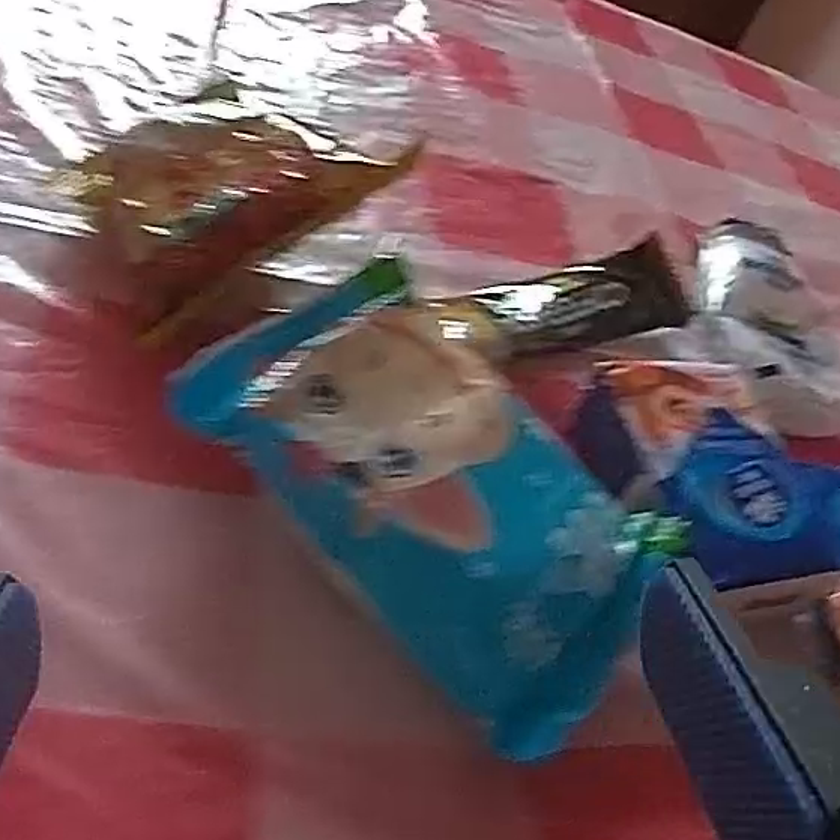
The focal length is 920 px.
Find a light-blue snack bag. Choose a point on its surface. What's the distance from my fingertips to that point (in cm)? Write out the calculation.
Where the fingertips would meet: at (336, 579), depth ≈ 13.1 cm
Light-blue snack bag: at (389, 438), depth ≈ 18.9 cm
Forward = object depth - fingertip depth = 18.9 - 13.1 = 5.8 cm
Right of the fingertips ≈ 1.1 cm
Down from the fingertips ≈ -1.4 cm
Distance = sqrt(forward^2 + right^2 + down^2) = sqrt(5.8^2 + 1.1^2 + (-1.4)^2) = 6.1 cm
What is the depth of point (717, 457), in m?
0.221
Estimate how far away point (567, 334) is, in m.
0.267
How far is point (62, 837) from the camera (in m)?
0.138
